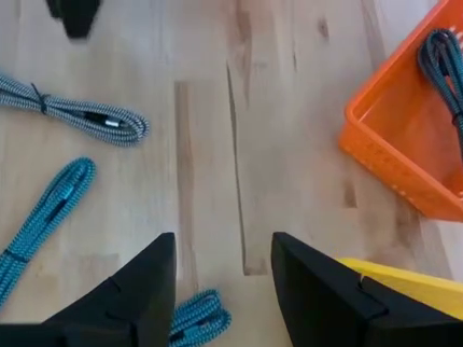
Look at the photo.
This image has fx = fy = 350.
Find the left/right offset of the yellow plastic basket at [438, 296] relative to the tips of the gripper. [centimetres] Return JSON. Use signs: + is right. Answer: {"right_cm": 12.2}
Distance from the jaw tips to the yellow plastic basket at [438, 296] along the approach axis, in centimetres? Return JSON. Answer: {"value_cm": 6.4}
